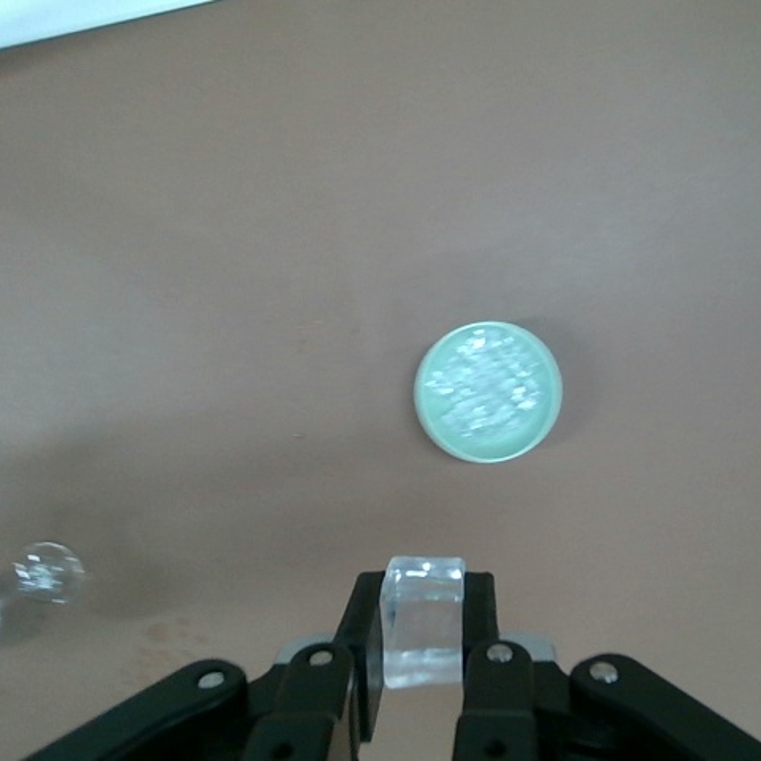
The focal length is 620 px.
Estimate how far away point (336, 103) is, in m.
0.610
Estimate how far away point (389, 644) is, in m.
0.146
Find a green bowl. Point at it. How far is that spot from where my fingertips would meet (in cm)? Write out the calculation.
Where the fingertips would meet: at (424, 606), depth: about 16.4 cm
Green bowl: at (487, 379), depth: about 60.5 cm
Forward = object depth - fingertip depth = 60.5 - 16.4 = 44.1 cm
Right of the fingertips: about 3.3 cm
Down from the fingertips: about -6.3 cm
Distance = sqrt(forward^2 + right^2 + down^2) = sqrt(44.1^2 + 3.3^2 + (-6.3)^2) = 44.7 cm
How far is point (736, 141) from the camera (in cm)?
60.3
